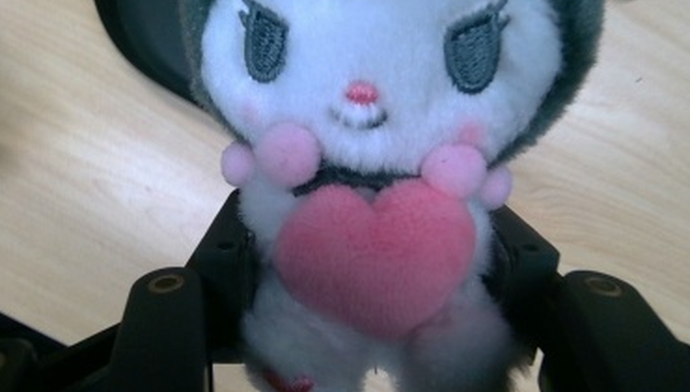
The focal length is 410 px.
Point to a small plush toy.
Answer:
(370, 180)

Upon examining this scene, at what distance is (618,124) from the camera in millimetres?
292

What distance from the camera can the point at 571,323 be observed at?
63 mm

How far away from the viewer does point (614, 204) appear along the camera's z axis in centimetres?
30.1

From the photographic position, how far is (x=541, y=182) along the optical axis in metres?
0.299

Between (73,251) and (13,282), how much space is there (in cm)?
6.1

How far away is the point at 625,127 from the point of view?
29.3cm

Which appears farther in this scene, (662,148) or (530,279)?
(662,148)

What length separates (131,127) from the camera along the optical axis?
29.7 centimetres

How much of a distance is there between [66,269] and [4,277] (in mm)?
54

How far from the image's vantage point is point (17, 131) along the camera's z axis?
29.8 cm

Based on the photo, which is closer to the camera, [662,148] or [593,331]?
[593,331]

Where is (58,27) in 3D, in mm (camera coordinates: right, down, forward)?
(-210, -124, 286)

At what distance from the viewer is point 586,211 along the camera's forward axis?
302mm

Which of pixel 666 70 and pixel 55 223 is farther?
pixel 55 223

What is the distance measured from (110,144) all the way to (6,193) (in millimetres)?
97

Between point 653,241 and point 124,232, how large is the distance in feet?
1.309

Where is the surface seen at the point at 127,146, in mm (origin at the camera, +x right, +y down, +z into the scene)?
(-165, -37, 299)
